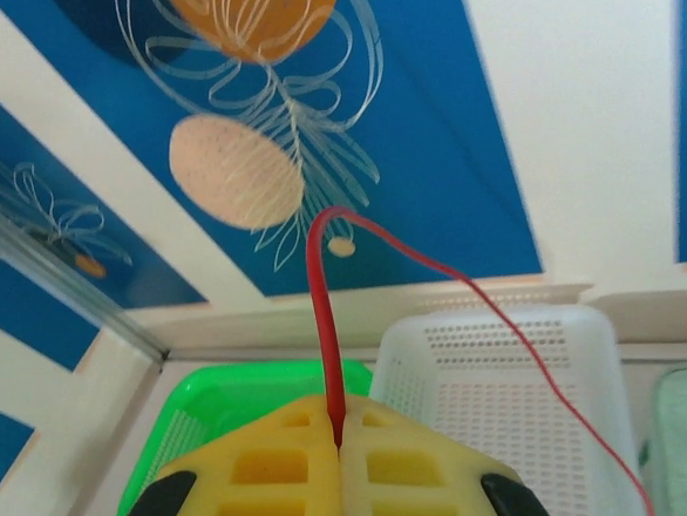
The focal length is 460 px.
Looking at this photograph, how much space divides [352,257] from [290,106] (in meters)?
0.23

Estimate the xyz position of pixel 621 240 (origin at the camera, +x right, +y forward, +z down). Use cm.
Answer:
(28.0, 46.7, -1.7)

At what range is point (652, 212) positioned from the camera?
43.2 centimetres

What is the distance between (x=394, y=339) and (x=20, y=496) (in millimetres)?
701

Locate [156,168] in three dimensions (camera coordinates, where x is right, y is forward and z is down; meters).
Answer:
(-0.232, 0.564, -0.111)

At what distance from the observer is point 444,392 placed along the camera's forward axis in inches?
24.60

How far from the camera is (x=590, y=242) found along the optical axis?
47.8cm

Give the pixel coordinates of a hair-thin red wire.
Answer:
(315, 279)

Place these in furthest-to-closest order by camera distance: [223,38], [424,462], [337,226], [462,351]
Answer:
[462,351]
[337,226]
[223,38]
[424,462]

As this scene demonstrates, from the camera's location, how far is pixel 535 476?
1.676 ft

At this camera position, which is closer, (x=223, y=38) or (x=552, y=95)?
(x=552, y=95)

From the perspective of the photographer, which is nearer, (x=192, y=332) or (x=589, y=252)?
(x=589, y=252)

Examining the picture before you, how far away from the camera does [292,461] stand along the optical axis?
7.2cm

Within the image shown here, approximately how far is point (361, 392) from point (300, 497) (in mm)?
562

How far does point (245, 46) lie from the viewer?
0.41 metres

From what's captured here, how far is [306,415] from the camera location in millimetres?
83

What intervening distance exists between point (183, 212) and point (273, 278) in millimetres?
161

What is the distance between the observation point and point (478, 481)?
62 mm
